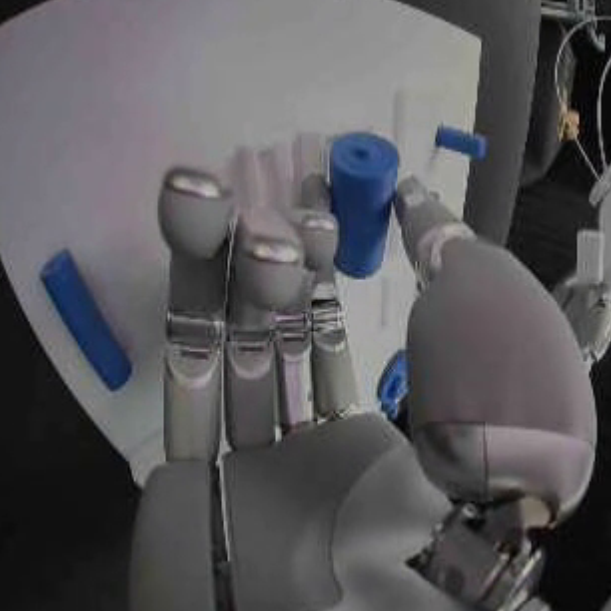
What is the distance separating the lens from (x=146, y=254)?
11.0 centimetres

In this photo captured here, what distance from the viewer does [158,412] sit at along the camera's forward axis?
0.143m

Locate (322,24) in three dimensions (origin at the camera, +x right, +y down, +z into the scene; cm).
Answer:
(0.4, -11.3, 10.6)

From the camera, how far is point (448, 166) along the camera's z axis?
224mm

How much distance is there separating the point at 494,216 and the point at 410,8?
0.408m

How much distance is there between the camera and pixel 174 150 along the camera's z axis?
0.327 ft

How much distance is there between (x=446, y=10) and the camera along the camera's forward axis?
5.87 inches

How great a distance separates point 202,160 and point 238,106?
25mm

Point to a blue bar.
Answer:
[86, 318]

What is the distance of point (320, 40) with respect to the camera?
11.0 cm

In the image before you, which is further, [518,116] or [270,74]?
[518,116]

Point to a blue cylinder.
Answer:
[362,196]

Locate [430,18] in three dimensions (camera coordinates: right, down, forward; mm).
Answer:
(87, -171, 138)

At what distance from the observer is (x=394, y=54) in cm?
13.7

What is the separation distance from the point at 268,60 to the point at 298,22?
0.075 feet

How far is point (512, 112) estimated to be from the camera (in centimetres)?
31.4

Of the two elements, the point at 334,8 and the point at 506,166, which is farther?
the point at 506,166

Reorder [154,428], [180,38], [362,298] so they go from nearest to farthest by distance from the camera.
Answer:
[180,38] < [154,428] < [362,298]

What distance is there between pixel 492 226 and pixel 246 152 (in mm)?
500
